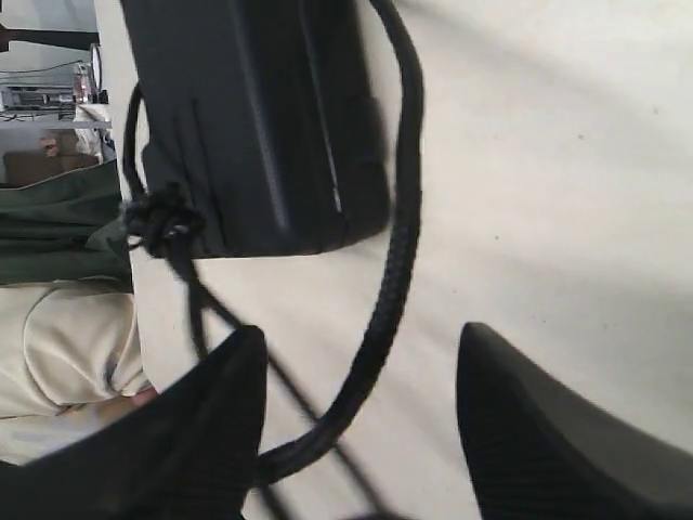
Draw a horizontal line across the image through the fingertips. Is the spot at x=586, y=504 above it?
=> No
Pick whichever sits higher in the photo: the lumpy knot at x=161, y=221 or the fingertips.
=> The lumpy knot at x=161, y=221
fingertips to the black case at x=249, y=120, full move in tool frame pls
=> Left 4.0 centimeters, up 4.2 centimeters and forward 12.4 centimeters
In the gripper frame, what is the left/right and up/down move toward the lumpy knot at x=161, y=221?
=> Left 10.5 centimeters and down 2.5 centimeters
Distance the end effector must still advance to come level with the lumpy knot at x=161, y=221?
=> Approx. 19.3 centimeters
